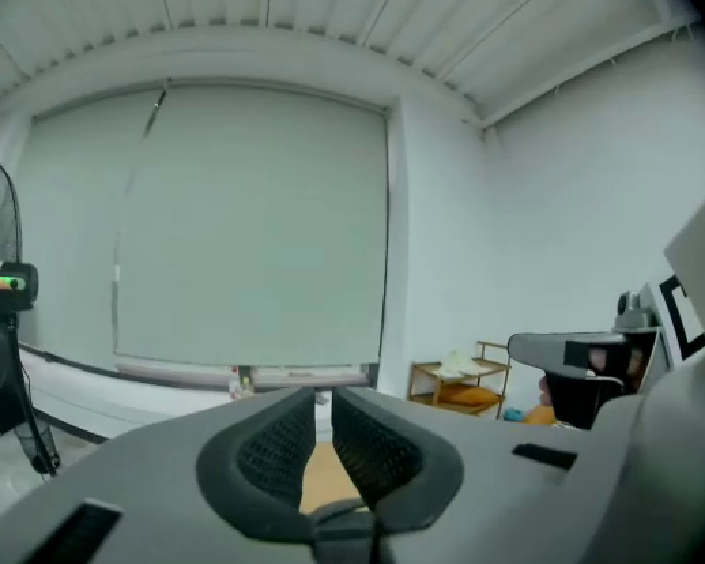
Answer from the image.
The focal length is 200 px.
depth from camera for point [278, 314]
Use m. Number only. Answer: 1.35
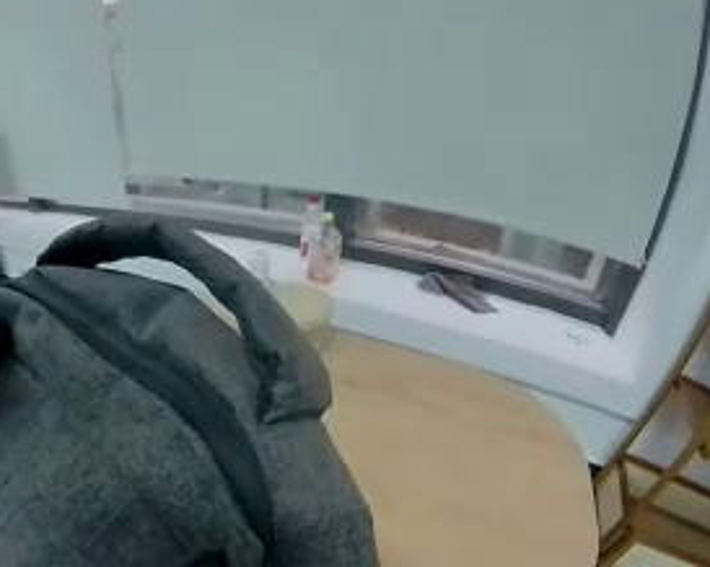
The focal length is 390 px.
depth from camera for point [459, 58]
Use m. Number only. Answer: 1.18
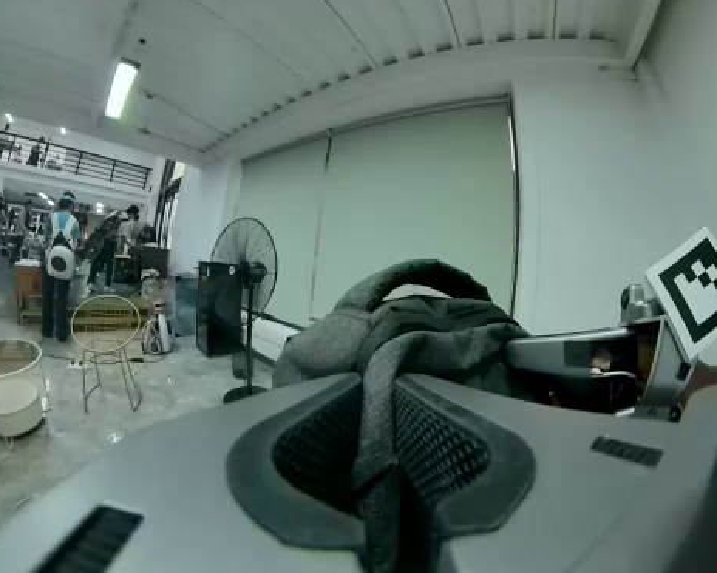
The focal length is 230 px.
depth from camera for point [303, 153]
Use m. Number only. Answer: 2.85
